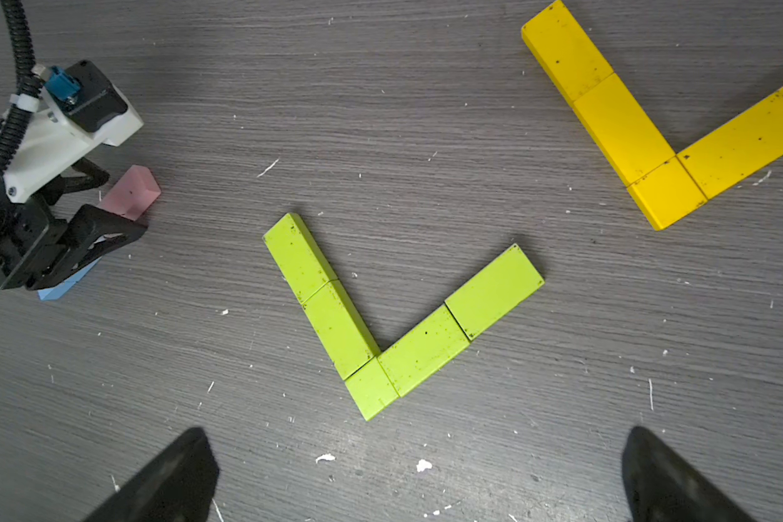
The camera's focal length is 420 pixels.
Whether the pink block seen at (x=134, y=192) is to the gripper's right. True or false? false
How far must I push the gripper forward so the fingertips line up with the pink block seen at (x=134, y=192), in millimetres? Roughly is fine. Say it as you would aloud. two hundred eighty-three millimetres
